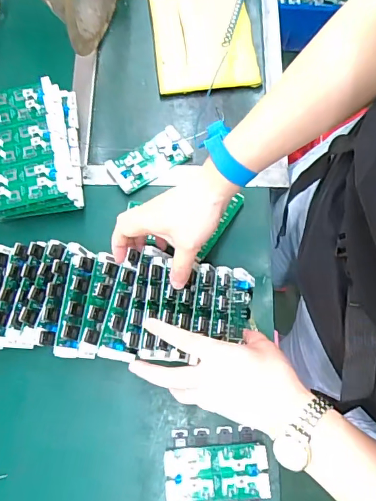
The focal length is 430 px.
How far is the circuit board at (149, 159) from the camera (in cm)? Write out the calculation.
Edges: (114, 181), (185, 139)
Actual size ≈ 11.0 cm
Size in pixels = √((185 - 114)² + (181 - 139)²) = 82 px
Depth = focal length × actual size / size in pixels = 430 × 11.0 / 82 = 57.7 cm
